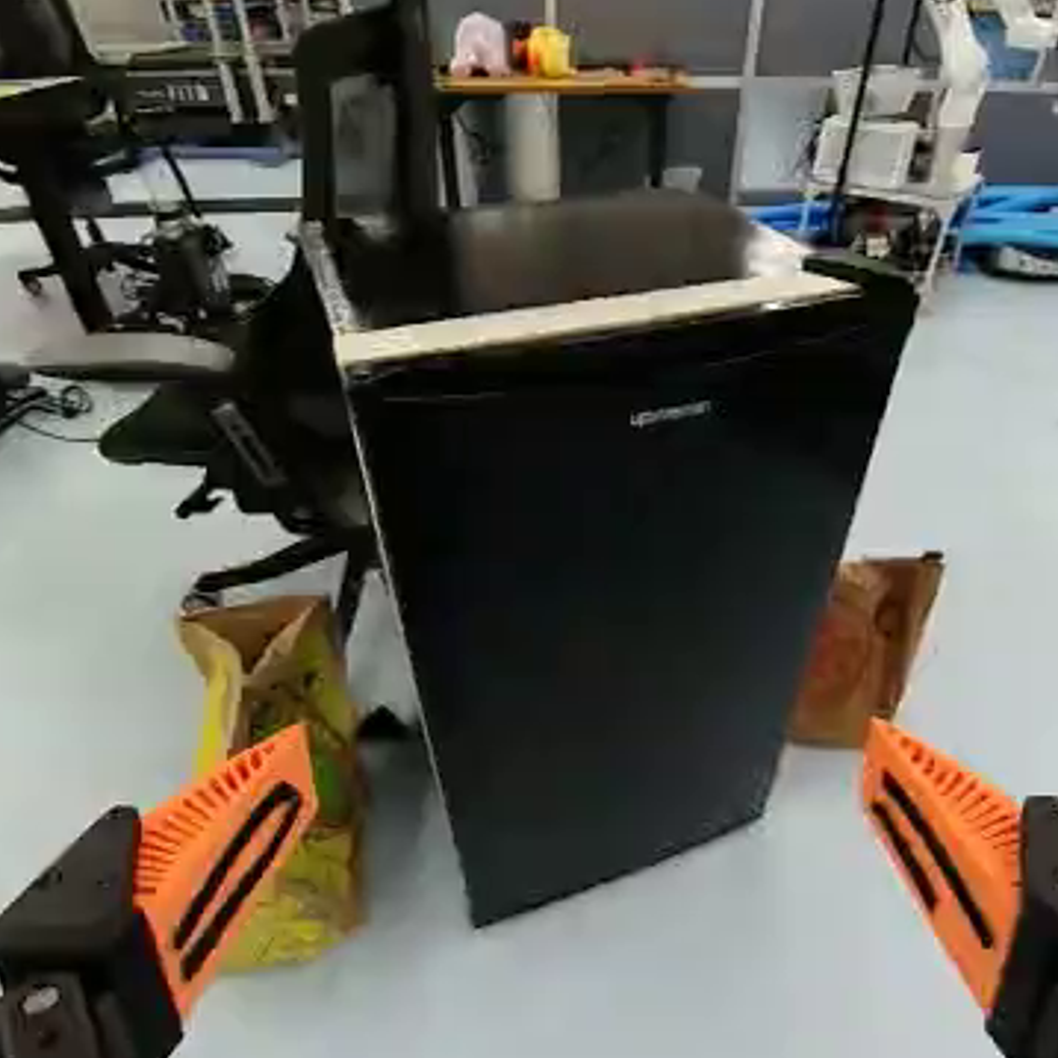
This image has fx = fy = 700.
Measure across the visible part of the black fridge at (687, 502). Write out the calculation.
Real span: about 44.4 cm
Edge pixels: (389, 577), (867, 457)
Span in pixels = sqrt((867 - 389)^2 + (577 - 457)^2) = 493 px
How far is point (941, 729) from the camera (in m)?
1.215
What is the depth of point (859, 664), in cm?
110.9
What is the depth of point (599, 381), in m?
0.505
